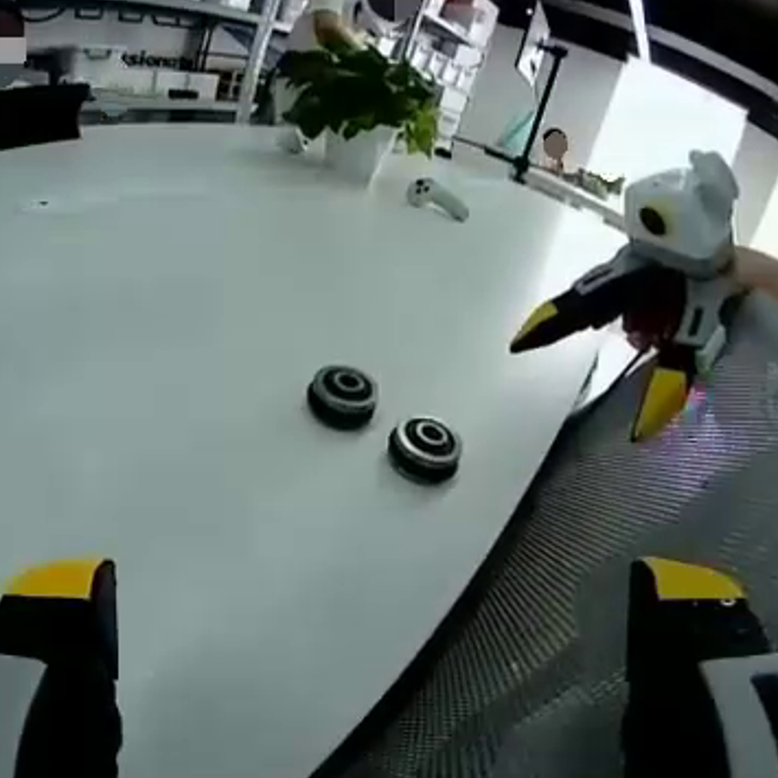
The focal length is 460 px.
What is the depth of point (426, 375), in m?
0.358
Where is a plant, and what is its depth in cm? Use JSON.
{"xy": [358, 90], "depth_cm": 80.4}
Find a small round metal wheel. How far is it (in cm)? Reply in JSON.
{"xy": [342, 393], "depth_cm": 27.9}
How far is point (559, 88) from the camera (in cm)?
477.7
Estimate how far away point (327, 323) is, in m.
0.382
